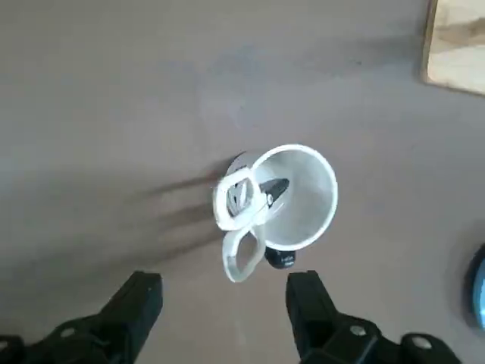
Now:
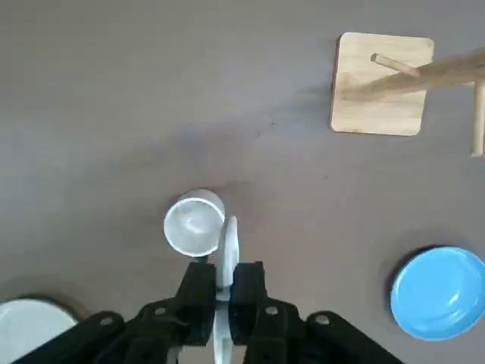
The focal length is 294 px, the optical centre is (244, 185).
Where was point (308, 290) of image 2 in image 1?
[386, 299]
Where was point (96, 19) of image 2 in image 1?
out of view
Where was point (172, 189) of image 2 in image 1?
[217, 148]
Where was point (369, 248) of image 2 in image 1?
[451, 236]
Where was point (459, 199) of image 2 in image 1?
out of view
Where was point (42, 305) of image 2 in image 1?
out of view
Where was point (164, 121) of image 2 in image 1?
[213, 35]
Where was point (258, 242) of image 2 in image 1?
[333, 233]
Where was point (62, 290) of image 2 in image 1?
out of view
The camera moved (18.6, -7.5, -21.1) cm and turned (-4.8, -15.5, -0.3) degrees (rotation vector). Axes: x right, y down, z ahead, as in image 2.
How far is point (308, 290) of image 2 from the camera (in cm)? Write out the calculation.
Same point in image 1: (386, 299)
Lens distortion: small
With the camera's turn undone = (386, 299) rotated by (4.8, 15.5, 0.3) degrees = (494, 291)
Parallax in x = 494 - 308 = 186 px
Pixels from centre = 494 - 244 = 250 px
Depth = (focal length * move right - pixels from centre * move ahead) / parallax = (294 * 18.6 - 250 * (-21.1)) / 186 = (5468.4 - (-5275)) / 186 = 10743.4 / 186 = 57.8 cm
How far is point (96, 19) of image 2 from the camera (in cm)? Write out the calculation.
Same point in image 1: out of view, so can't triangulate
Depth by eye: about 46.7 cm
